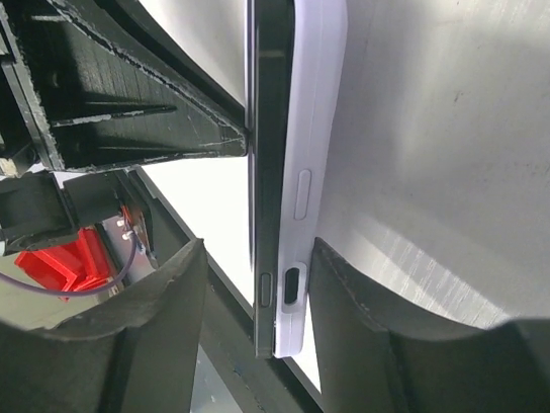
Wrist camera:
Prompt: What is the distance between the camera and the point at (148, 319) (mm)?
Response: 75 millimetres

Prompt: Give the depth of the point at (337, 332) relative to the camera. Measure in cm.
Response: 9.4 centimetres

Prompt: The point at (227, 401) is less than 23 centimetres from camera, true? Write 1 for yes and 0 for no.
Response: 0

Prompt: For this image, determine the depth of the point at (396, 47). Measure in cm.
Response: 11.2 centimetres

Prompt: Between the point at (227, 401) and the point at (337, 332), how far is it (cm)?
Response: 38.1 centimetres

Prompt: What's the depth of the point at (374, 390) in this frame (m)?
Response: 0.065 metres

